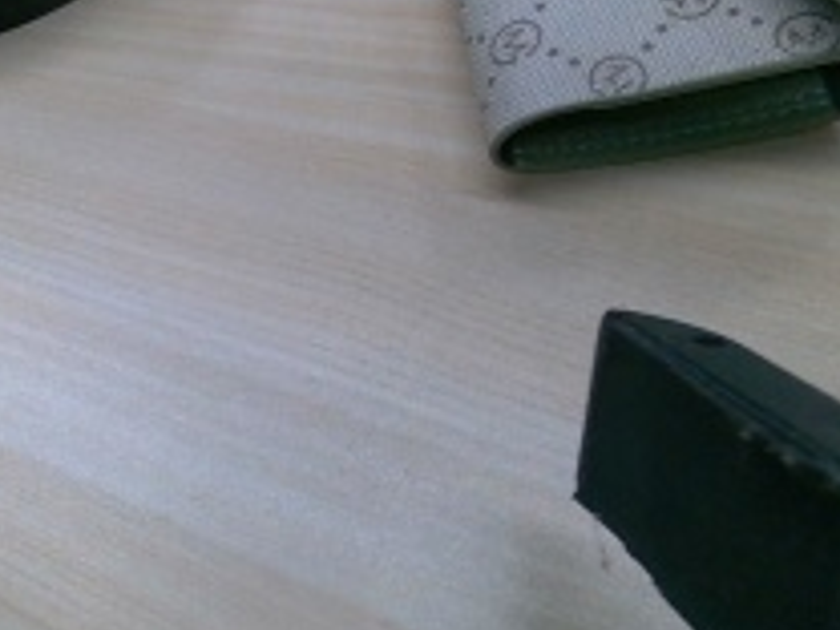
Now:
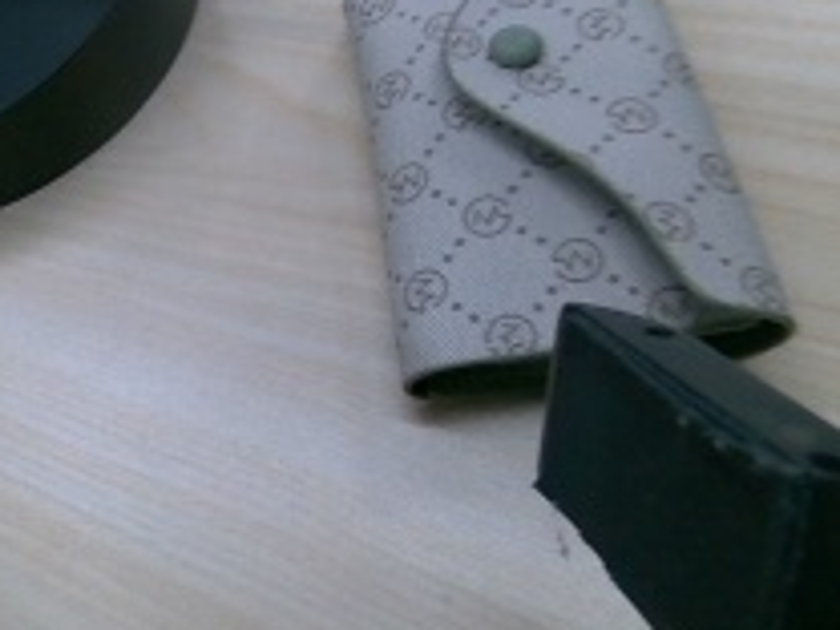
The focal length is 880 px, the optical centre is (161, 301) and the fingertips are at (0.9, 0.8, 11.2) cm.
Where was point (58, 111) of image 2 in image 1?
out of view
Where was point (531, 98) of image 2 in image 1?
out of view
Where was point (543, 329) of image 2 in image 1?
[653, 72]
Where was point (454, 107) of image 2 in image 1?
out of view
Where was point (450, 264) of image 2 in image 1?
[543, 12]
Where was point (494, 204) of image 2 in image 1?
out of view
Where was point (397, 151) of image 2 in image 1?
out of view
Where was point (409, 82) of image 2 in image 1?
out of view
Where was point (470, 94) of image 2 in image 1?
out of view
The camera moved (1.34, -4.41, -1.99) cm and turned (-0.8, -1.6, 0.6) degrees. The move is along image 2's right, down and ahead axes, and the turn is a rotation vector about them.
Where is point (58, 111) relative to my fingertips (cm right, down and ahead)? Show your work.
Match in image 1: out of view, so can't triangulate
Depth ≈ 21.0 cm
Right of the camera = (x − centre x) × depth ÷ focal length = (58 − 161) × 21.0 ÷ 880 = -2.5 cm
Down from the camera = (y − centre y) × depth ÷ focal length = (111 − 301) × 21.0 ÷ 880 = -4.5 cm
From the fingertips = (right, down, depth) − fingertips = (-2.5, -4.5, 21.0) − (0.9, 0.8, 11.2) = (-3.4, -5.3, 9.8) cm
Between the fingers? no
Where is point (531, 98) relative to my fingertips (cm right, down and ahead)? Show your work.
Match in image 1: out of view, so can't triangulate
Depth ≈ 16.5 cm
Right of the camera = (x − centre x) × depth ÷ focal length = (531 − 161) × 16.5 ÷ 880 = 6.9 cm
Down from the camera = (y − centre y) × depth ÷ focal length = (98 − 301) × 16.5 ÷ 880 = -3.8 cm
From the fingertips = (right, down, depth) − fingertips = (6.9, -3.8, 16.5) − (0.9, 0.8, 11.2) = (6.0, -4.6, 5.3) cm
Between the fingers? no
